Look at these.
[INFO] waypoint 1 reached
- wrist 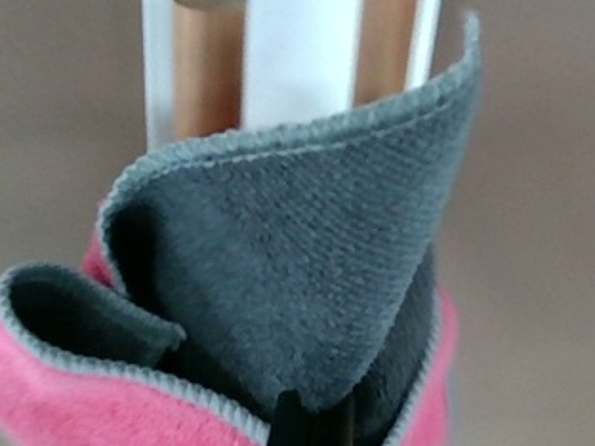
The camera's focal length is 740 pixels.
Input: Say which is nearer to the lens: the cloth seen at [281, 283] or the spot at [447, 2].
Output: The cloth seen at [281, 283].
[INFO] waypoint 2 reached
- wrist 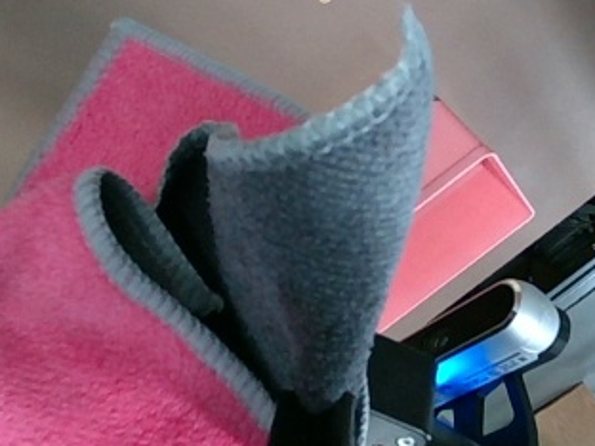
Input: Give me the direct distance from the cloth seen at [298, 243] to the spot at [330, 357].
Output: 0.027 m.
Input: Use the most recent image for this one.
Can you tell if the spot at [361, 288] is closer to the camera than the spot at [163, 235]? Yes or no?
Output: Yes.
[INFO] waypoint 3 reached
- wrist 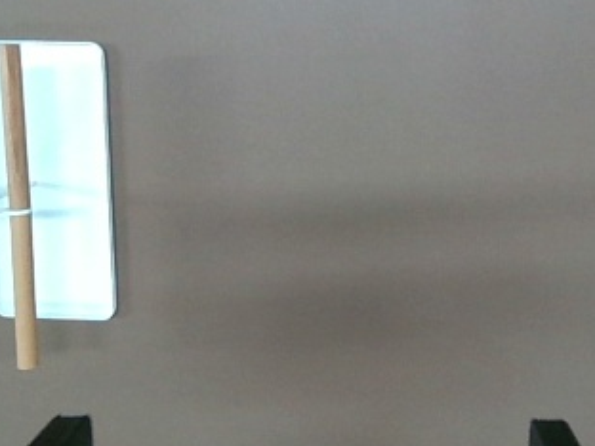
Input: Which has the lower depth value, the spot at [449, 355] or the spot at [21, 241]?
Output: The spot at [21, 241].
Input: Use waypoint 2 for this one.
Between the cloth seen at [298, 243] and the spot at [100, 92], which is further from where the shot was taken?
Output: The spot at [100, 92].
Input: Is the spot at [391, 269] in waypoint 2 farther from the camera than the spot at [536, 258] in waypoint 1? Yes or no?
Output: No.
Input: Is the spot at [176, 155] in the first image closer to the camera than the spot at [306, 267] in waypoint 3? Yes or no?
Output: Yes.
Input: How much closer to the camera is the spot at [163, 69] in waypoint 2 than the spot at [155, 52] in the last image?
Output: 0.364 m.
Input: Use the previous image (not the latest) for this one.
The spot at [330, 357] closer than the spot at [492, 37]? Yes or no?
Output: Yes.
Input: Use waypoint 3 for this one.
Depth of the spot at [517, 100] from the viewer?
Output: 0.576 m.
